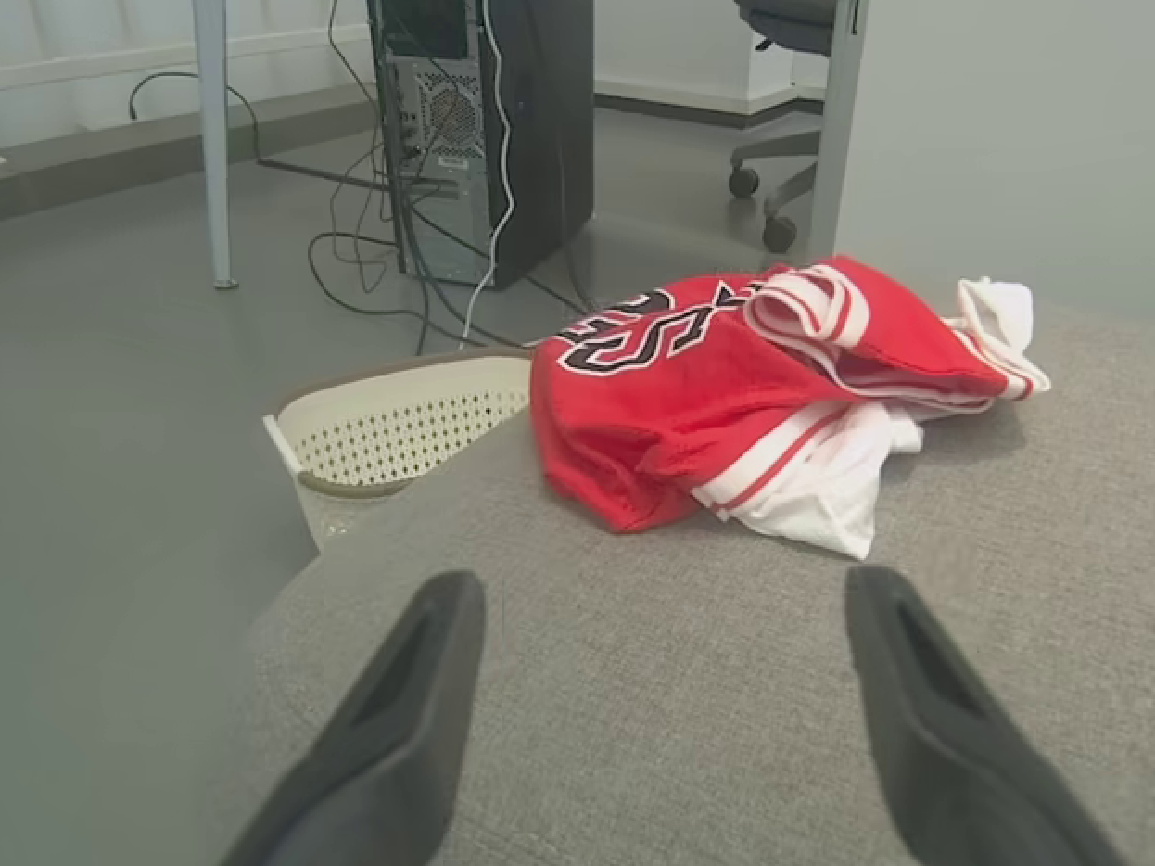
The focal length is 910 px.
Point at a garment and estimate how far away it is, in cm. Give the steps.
Pixel: (733, 394)
Edges: (771, 532), (802, 269)
Size in the image = sqrt((802 - 771)^2 + (532 - 269)^2) = 265 px
True size ≈ 10.1 cm
Depth = focal length * true size / size in the image = 910 * 10.1 / 265 = 34.7 cm
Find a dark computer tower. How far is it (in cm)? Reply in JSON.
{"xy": [436, 65], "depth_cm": 127.6}
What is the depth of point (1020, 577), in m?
0.30
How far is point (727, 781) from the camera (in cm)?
25.4
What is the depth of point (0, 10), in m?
1.58
